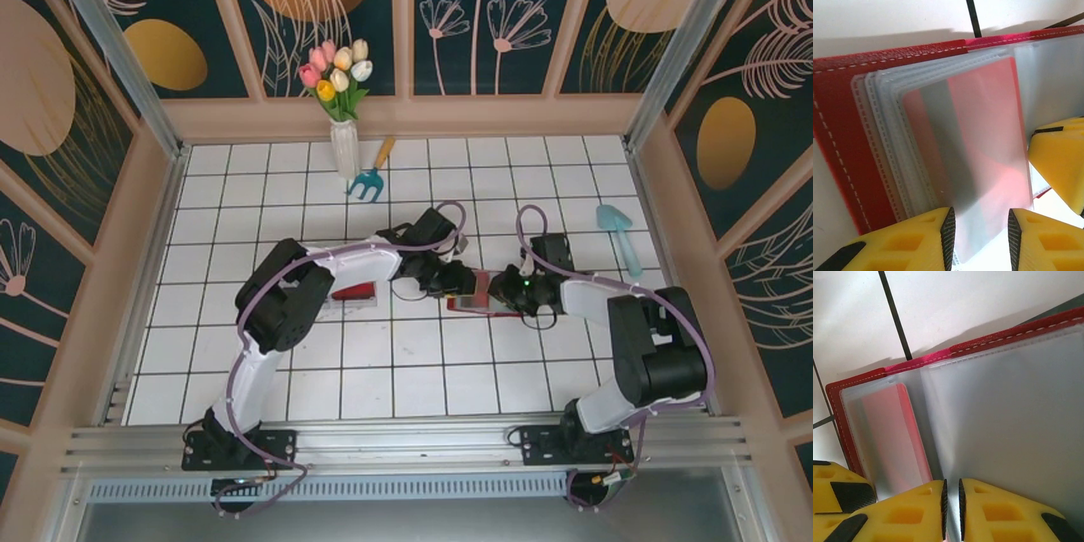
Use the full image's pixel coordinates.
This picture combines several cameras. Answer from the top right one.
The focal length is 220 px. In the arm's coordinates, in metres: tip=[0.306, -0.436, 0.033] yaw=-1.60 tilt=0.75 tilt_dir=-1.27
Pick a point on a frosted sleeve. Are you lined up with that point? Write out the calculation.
Frosted sleeve: pixel (968, 169)
Spot straight below the gripper: (969, 210)
Gap right in the picture ≈ -0.001 m
Gap up in the picture ≈ 0.020 m
Picture right, in the arm's axes = (cos(yaw), sin(yaw)) = (cos(-1.60), sin(-1.60)) = (-0.029, -1.000)
Picture up, in the arm's axes = (-sin(yaw), cos(yaw)) = (1.000, -0.029)
Move = gap right × picture right + gap up × picture up = -0.001 × (-0.029, -1.000) + 0.020 × (1.000, -0.029) = (0.020, 0.000) m
Target = tip + move = (0.306, -0.436) + (0.020, 0.000) = (0.326, -0.436) m
Length of the move = √(0.020² + 0.000²) = 0.02000 m
Lined up (within 0.02 m)? 0.02000 ≥ 0.02, so no
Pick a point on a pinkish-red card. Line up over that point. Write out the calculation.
Pinkish-red card: pixel (991, 113)
Spot straight below the gripper: (969, 210)
Gap right in the picture ≈ 0.011 m
Gap up in the picture ≈ 0.042 m
Picture right, in the arm's axes = (cos(yaw), sin(yaw)) = (cos(-1.60), sin(-1.60)) = (-0.029, -1.000)
Picture up, in the arm's axes = (-sin(yaw), cos(yaw)) = (1.000, -0.029)
Move = gap right × picture right + gap up × picture up = 0.011 × (-0.029, -1.000) + 0.042 × (1.000, -0.029) = (0.042, -0.012) m
Target = tip + move = (0.306, -0.436) + (0.042, -0.012) = (0.348, -0.448) m
Length of the move = √(0.042² + (-0.012)²) = 0.044 m
Already lined up (within 0.02 m)? 0.044 ≥ 0.02, so no
